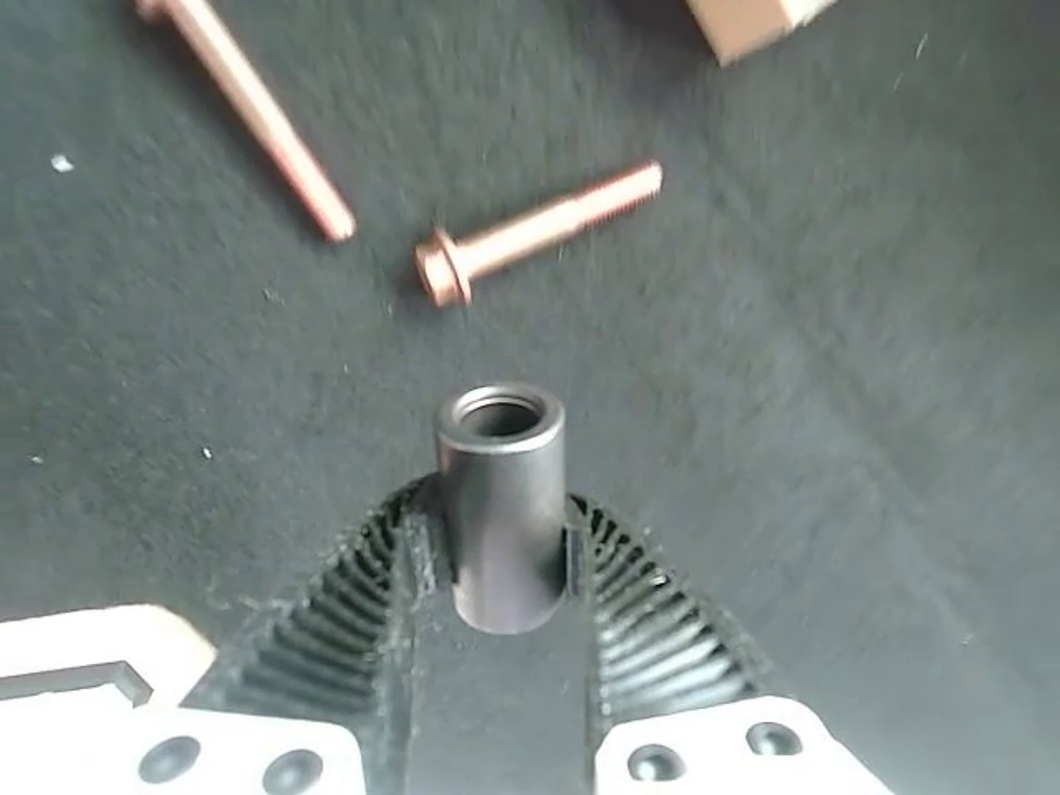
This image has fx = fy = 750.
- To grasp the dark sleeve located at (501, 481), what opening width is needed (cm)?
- 1.9 centimetres
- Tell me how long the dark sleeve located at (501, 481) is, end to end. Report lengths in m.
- 0.040 metres
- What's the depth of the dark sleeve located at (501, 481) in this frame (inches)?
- 4.2 inches
